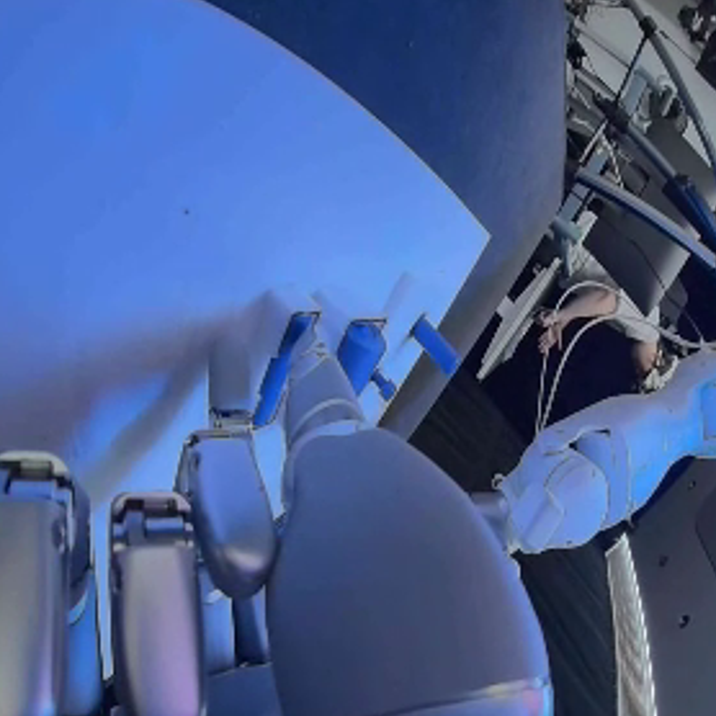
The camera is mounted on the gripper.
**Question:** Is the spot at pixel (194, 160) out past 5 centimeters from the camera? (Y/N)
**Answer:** Y.

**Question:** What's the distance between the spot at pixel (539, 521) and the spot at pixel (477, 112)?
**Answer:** About 31.6 centimeters.

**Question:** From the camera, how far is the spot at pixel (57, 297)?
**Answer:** About 6.4 centimeters.

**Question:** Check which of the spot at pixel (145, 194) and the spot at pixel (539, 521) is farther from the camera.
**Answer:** The spot at pixel (539, 521).

